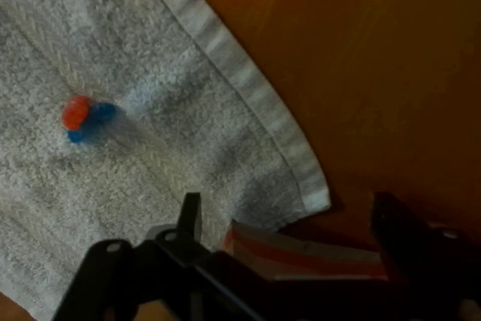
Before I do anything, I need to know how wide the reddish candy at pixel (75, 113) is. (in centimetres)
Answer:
1.2
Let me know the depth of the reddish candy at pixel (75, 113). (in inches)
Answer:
6.2
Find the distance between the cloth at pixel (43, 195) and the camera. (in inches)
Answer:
7.6
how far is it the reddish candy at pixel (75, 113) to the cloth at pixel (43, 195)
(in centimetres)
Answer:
6.5
